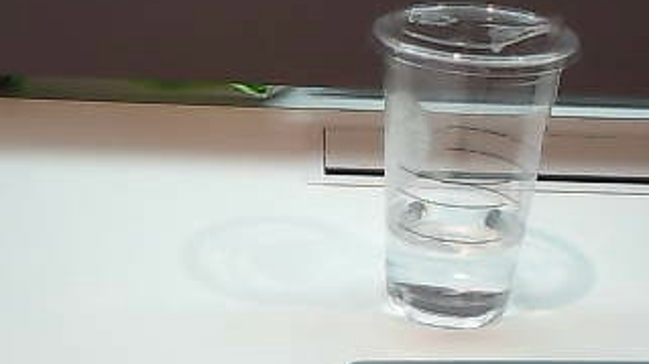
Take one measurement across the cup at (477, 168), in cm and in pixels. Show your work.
Real size ≈ 15.9 cm
Edge pixels: (477, 5), (477, 326)
Size in the image = 326 - 5 = 321 px
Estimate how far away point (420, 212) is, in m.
0.436
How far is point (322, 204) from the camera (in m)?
0.583
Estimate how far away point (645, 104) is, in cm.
78.0
